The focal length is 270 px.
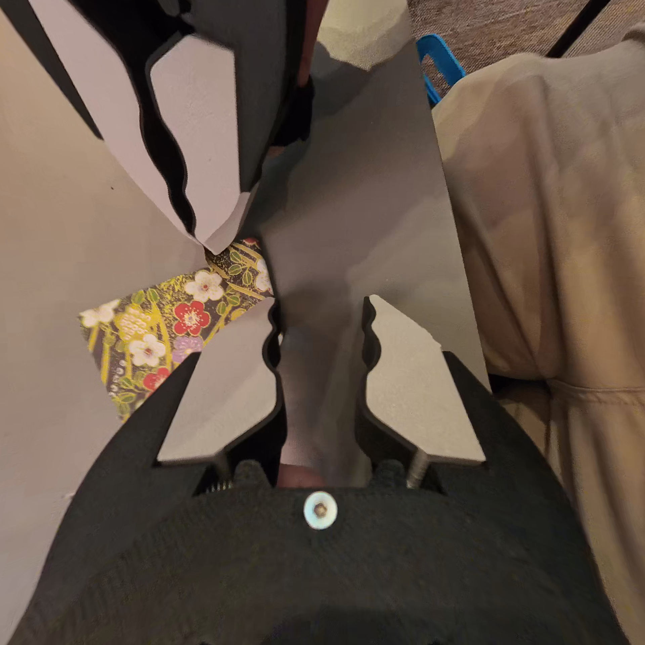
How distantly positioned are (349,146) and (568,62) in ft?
0.559

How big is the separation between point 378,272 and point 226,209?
8.0 centimetres

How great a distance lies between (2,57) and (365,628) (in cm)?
32.2

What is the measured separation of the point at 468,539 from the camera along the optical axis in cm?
4.5

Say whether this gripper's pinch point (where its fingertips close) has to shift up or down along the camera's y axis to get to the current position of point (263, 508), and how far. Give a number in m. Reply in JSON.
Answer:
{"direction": "down", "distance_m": 0.044}

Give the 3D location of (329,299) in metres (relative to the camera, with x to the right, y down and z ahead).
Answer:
(0.004, -0.013, 0.149)

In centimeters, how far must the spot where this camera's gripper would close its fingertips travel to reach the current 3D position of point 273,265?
3.6

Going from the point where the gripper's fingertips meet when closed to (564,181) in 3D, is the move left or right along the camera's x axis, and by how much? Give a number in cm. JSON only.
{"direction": "right", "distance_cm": 14.4}

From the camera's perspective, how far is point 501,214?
177 millimetres

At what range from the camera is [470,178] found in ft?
0.606

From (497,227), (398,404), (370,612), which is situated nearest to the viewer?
(370,612)

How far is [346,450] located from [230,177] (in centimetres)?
13.9

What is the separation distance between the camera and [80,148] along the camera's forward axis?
163mm

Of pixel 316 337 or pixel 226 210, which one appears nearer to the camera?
pixel 226 210

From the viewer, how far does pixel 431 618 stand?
0.038 m

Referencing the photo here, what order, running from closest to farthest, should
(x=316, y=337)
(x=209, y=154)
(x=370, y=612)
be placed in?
(x=370, y=612)
(x=209, y=154)
(x=316, y=337)

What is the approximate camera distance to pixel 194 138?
0.093m

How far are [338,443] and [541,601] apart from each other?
0.113 meters

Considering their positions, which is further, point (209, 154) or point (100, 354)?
point (100, 354)

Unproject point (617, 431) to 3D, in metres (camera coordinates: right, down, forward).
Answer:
(0.164, 0.061, 0.150)

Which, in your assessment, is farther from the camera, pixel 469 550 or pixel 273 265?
pixel 273 265

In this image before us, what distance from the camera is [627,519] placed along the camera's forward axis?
146mm

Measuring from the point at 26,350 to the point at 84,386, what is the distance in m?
0.044

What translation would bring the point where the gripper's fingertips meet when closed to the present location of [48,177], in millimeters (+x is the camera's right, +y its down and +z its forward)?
(-167, -78, 22)

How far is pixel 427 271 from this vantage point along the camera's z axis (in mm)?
144

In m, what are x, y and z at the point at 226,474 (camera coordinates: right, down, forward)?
(-0.023, 0.036, 0.064)

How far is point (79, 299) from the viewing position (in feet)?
0.531
